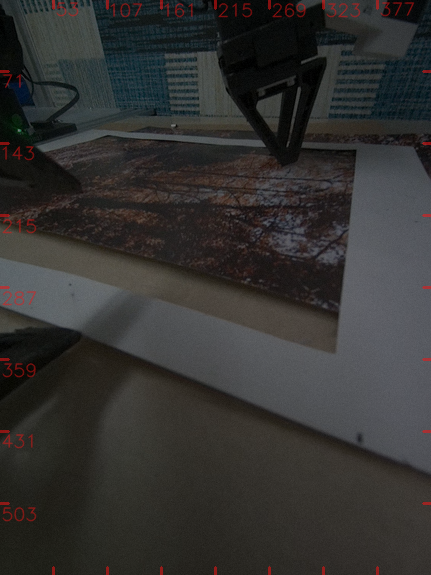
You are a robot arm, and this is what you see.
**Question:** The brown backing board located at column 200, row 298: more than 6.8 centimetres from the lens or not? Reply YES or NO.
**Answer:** YES

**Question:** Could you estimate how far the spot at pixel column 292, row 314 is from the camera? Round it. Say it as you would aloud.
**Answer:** eleven centimetres

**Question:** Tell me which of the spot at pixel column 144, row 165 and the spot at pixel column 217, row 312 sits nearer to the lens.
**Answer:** the spot at pixel column 217, row 312

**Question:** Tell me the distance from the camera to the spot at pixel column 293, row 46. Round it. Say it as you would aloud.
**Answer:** seventeen centimetres

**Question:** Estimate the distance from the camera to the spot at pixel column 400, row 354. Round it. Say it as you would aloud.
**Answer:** nine centimetres

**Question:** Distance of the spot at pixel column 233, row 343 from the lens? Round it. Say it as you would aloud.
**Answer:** ten centimetres

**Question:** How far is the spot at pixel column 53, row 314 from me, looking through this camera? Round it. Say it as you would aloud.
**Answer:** twelve centimetres

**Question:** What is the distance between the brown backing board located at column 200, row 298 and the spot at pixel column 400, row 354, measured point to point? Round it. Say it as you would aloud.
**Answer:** seven centimetres

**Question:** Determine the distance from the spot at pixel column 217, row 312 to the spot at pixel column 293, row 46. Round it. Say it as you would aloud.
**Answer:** nineteen centimetres

